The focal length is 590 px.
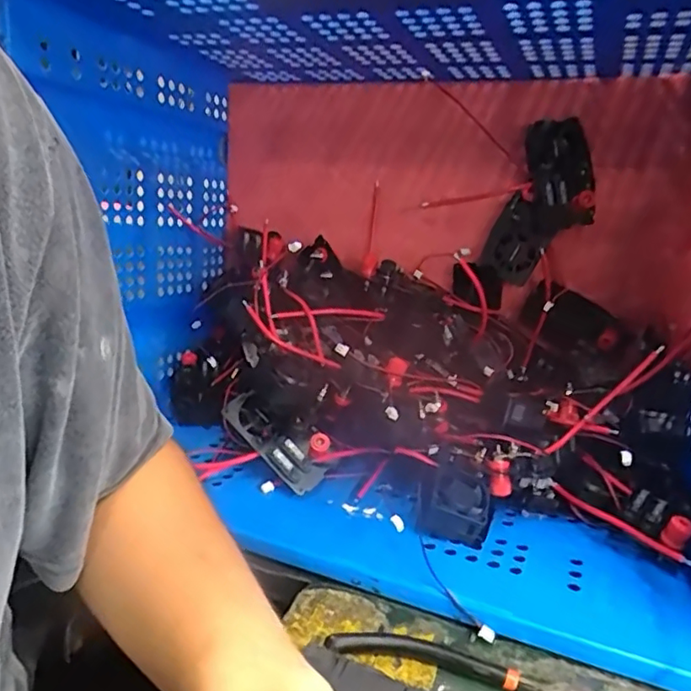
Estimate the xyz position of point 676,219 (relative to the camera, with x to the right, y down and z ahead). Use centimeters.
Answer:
(28.3, -10.8, 50.5)

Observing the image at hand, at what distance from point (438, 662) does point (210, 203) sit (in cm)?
53.7

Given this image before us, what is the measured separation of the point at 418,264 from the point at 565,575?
352mm

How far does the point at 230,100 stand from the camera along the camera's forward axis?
26.85 inches

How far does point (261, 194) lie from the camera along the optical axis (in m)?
0.690

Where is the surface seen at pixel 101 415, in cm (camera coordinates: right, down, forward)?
(-11.2, 3.2, 27.0)

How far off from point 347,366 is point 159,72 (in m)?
0.353

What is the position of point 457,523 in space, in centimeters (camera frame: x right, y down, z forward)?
(7.8, 12.5, 41.3)

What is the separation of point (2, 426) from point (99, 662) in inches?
10.16

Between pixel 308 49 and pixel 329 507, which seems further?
pixel 308 49

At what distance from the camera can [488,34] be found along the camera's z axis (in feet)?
1.444

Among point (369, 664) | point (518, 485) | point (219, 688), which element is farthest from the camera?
point (518, 485)

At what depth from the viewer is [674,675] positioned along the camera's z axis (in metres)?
0.317

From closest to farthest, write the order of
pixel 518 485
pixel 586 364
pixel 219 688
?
pixel 219 688 < pixel 518 485 < pixel 586 364

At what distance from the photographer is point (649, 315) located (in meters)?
0.544

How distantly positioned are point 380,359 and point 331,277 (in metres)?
0.162

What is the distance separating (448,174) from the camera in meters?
0.623

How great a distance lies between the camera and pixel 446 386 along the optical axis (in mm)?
500

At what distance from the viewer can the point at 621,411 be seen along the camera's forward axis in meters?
0.454

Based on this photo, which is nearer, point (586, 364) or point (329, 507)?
point (329, 507)

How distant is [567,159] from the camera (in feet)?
1.731

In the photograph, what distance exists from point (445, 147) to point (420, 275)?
0.436 ft
